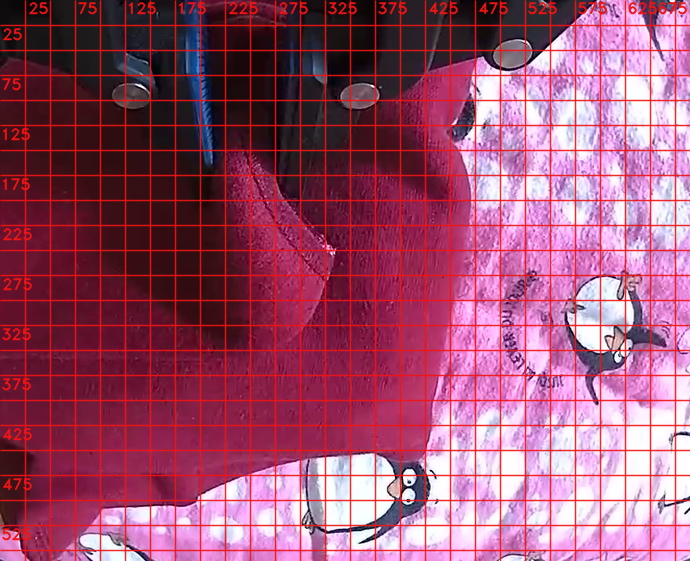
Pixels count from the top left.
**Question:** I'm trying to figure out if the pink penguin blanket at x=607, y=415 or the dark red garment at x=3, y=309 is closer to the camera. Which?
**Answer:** The dark red garment.

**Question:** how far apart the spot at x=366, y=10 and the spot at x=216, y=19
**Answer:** 5.3 centimetres.

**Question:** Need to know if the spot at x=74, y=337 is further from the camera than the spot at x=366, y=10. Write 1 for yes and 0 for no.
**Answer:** 1

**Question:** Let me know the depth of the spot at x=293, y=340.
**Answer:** 13.0 centimetres.

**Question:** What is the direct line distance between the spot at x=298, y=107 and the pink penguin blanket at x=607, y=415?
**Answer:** 18.2 centimetres.

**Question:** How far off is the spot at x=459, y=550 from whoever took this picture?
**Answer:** 19.3 centimetres.

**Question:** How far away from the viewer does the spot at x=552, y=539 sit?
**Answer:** 19.7 centimetres.

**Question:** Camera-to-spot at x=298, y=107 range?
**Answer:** 8.3 centimetres.

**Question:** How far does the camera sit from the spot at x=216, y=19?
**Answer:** 10.5 centimetres.

